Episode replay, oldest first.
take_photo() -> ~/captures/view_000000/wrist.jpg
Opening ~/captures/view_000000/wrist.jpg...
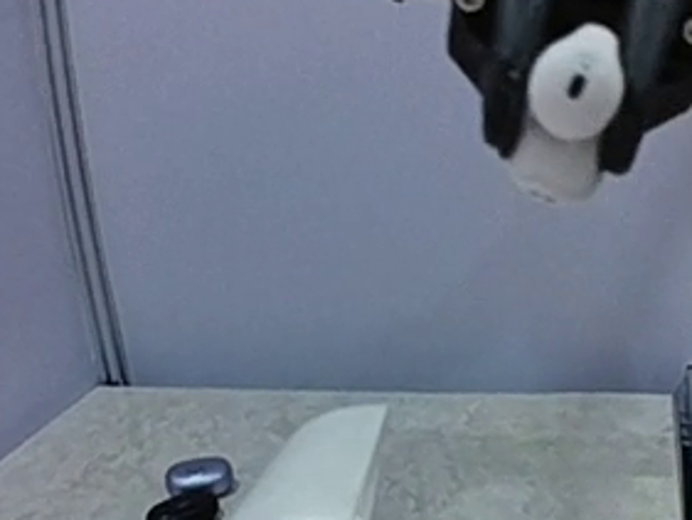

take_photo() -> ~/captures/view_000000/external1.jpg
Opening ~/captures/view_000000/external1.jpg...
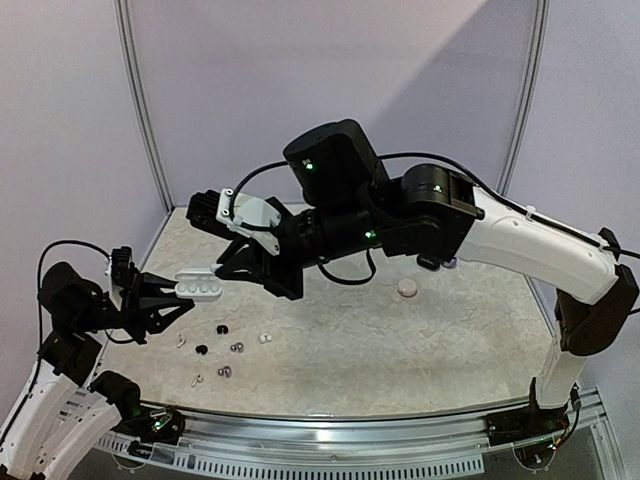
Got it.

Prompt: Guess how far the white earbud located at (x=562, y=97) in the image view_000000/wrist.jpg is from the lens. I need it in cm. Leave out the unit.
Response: 11

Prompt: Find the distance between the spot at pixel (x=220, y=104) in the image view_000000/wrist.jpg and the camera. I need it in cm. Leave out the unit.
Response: 97

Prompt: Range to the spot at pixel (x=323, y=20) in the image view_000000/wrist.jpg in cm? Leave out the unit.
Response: 90

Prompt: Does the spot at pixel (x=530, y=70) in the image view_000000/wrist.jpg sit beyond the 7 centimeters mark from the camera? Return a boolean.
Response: True

